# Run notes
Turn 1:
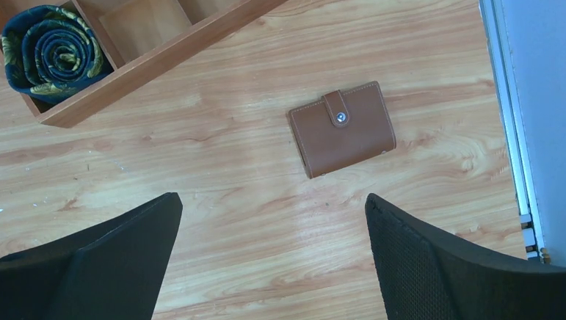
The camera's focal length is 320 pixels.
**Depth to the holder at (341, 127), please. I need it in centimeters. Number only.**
34.4

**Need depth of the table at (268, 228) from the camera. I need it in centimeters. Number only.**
35.6

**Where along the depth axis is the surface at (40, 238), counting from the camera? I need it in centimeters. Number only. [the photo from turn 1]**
34.1

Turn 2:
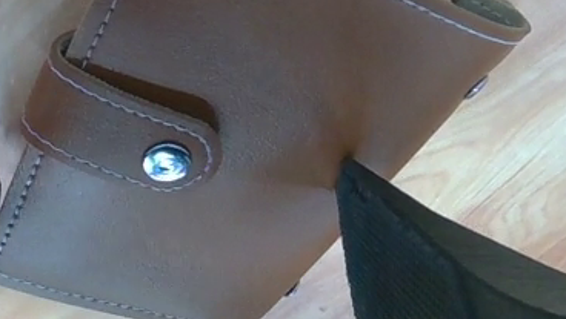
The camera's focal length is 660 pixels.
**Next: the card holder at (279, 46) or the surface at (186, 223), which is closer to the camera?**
card holder at (279, 46)

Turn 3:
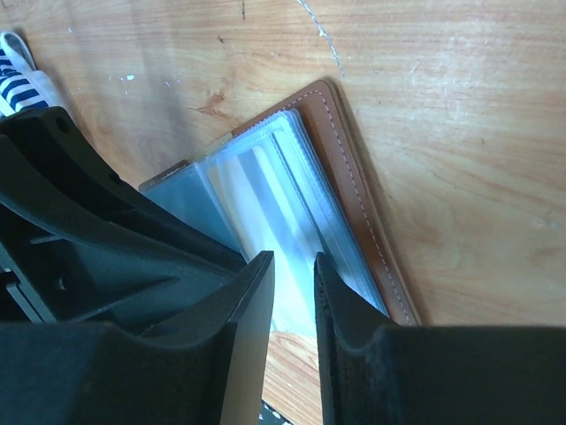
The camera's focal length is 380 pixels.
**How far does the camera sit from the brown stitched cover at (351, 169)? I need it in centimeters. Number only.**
13.2

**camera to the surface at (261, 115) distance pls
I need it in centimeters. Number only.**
15.6

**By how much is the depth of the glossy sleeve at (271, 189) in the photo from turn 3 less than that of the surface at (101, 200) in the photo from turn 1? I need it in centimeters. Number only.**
18.9

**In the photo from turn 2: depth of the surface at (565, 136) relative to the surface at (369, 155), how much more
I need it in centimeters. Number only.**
2.6

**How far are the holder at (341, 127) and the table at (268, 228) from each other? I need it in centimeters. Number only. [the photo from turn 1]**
13.8

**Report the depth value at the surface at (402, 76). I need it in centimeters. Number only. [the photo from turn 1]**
36.9

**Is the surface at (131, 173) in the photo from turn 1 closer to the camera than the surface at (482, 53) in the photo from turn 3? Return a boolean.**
False

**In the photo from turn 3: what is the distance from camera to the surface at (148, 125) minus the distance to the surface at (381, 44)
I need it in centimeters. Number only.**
11.7

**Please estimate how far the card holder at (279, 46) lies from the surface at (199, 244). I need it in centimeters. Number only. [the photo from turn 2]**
5.2

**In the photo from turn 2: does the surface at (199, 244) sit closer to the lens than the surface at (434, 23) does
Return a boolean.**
False

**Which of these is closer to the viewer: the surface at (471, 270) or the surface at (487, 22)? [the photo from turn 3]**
surface at (487, 22)

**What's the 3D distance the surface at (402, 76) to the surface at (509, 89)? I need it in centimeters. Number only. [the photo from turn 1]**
13.2

